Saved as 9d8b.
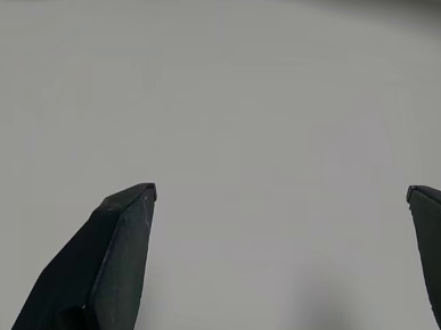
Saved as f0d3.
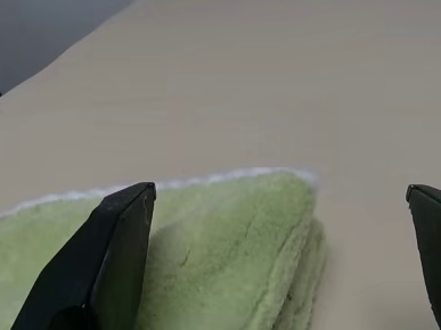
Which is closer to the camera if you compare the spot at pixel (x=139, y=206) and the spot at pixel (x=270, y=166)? The spot at pixel (x=139, y=206).
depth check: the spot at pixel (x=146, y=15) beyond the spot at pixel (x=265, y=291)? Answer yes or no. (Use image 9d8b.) Yes.
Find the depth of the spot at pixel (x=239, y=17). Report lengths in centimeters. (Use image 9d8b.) 34.9 centimetres.
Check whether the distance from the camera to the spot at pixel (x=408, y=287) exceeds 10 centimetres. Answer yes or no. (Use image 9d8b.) Yes.
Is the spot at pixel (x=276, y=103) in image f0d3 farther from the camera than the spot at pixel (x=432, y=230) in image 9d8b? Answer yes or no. Yes.
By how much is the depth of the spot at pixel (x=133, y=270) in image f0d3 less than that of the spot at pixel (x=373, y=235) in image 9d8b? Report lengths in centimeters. 10.3 centimetres.
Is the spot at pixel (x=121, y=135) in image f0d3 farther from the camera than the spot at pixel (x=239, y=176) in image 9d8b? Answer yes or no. Yes.
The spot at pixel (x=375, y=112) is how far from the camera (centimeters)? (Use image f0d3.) 35.1 centimetres.
